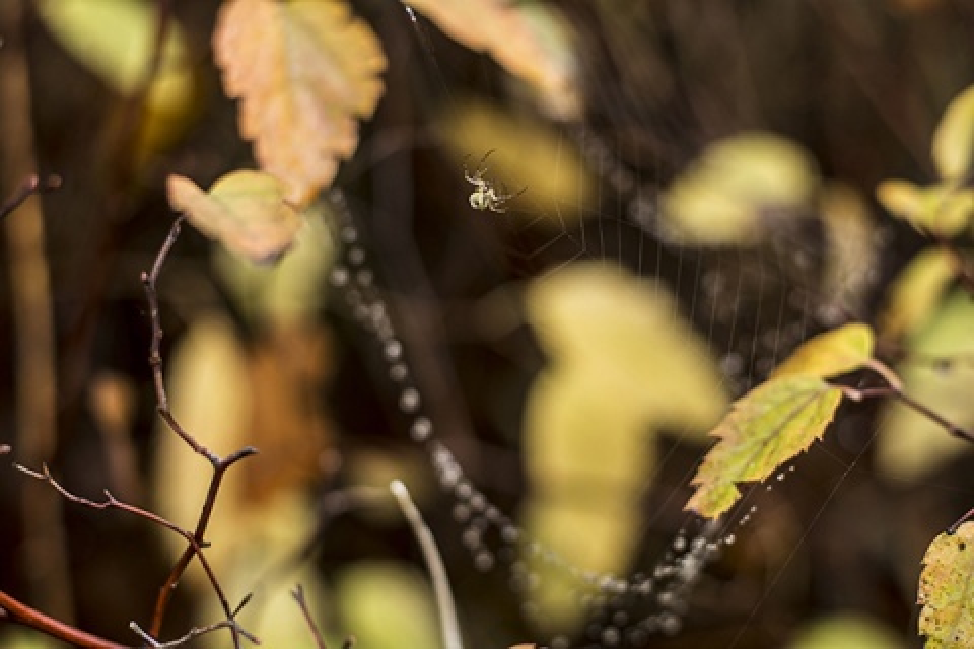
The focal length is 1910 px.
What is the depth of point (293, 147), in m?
0.429
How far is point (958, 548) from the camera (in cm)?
35.3
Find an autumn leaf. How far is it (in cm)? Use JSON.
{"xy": [761, 439], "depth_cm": 37.4}
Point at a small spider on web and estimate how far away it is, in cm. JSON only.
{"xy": [488, 189], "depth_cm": 38.5}
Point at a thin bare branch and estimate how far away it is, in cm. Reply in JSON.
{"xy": [187, 441], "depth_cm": 34.2}
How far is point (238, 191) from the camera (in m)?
0.410
